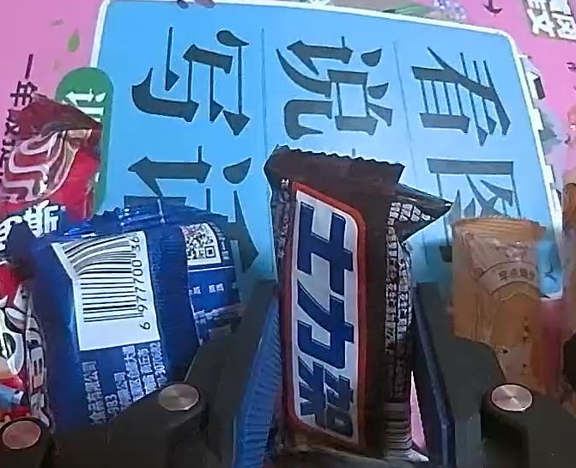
How far from the camera would you say point (x=35, y=48) is (centimetres)?
Answer:
15.7 cm
Does the camera see point (x=497, y=9) at a greater distance than point (x=438, y=416)? Yes or no?
Answer:
yes
what's the real distance point (x=497, y=9) to point (x=438, y=416)
I need it in centimetres.
Answer:
18.9 cm
